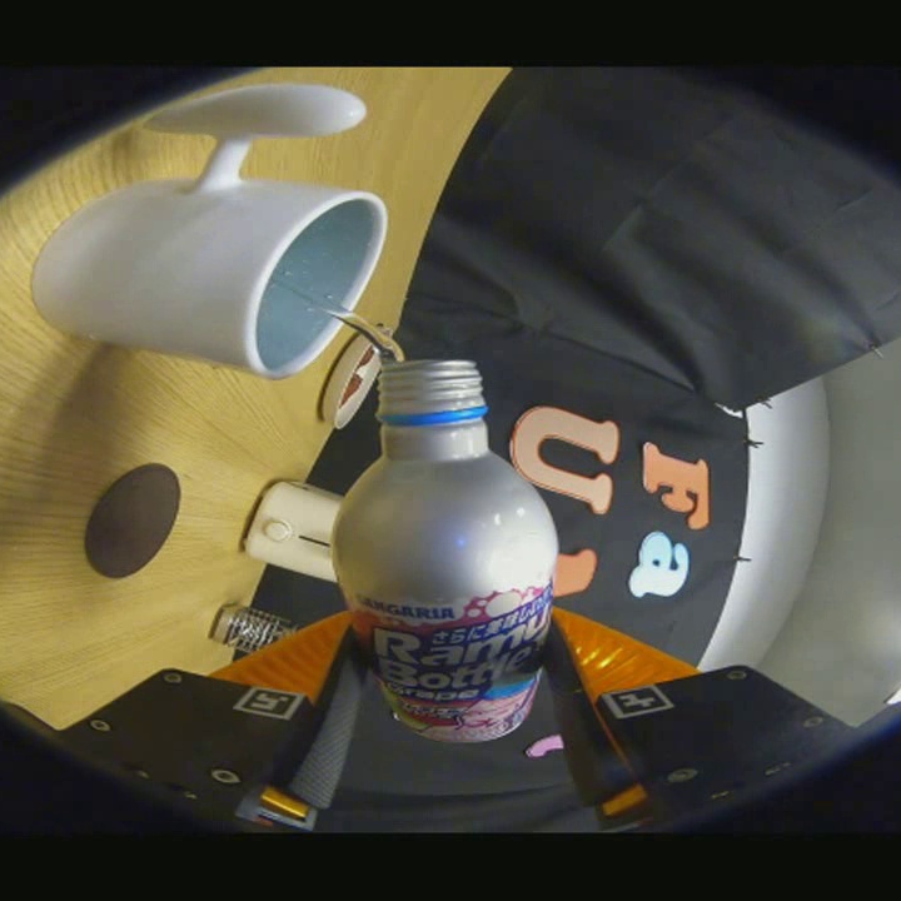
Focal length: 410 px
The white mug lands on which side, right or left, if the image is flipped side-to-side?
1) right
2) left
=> 1) right
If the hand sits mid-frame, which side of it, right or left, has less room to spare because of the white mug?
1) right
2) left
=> 2) left
